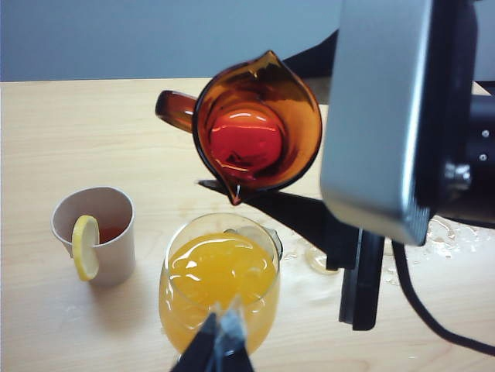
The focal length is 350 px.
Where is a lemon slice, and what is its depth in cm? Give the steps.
Pixel: (85, 232)
Opposite edges: (85, 215), (85, 280)
Size in the image = 280 - 215 = 65 px
Actual size ≈ 5.5 cm
Depth = focal length · actual size / size in the image = 350 · 5.5 / 65 = 29.6 cm
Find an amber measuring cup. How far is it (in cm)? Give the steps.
Pixel: (253, 122)
Opposite edges: (196, 149), (317, 103)
Size in the image = √((317 - 196)² + (149 - 103)²) = 129 px
Actual size ≈ 5.7 cm
Depth = focal length · actual size / size in the image = 350 · 5.7 / 129 = 15.5 cm
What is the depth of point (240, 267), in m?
0.22
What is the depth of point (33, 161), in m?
0.50
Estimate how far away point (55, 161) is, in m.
0.51
